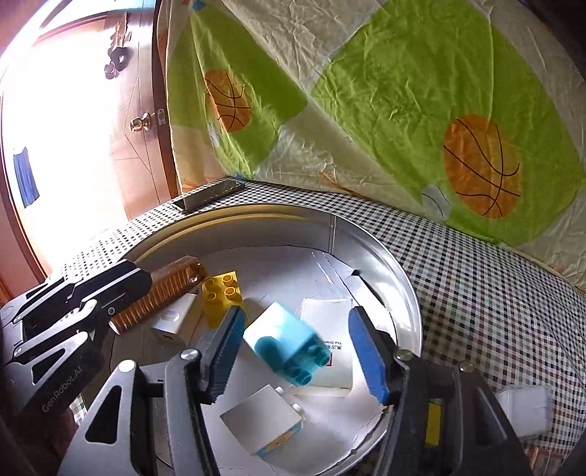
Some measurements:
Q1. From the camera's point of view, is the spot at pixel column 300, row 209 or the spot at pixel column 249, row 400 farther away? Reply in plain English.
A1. the spot at pixel column 300, row 209

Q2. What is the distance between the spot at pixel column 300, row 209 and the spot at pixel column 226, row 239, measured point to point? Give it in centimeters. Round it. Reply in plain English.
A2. roughly 10 cm

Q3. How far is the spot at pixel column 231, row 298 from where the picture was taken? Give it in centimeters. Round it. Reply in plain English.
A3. It's about 17 cm away.

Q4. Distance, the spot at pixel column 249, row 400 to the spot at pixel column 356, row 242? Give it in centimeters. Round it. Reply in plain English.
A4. Roughly 17 cm.

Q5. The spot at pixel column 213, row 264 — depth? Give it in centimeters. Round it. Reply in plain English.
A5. It's roughly 26 cm from the lens.

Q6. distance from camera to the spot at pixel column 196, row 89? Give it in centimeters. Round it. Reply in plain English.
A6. About 42 cm.

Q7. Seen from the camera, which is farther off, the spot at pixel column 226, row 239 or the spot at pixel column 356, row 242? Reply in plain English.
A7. That would be the spot at pixel column 226, row 239.

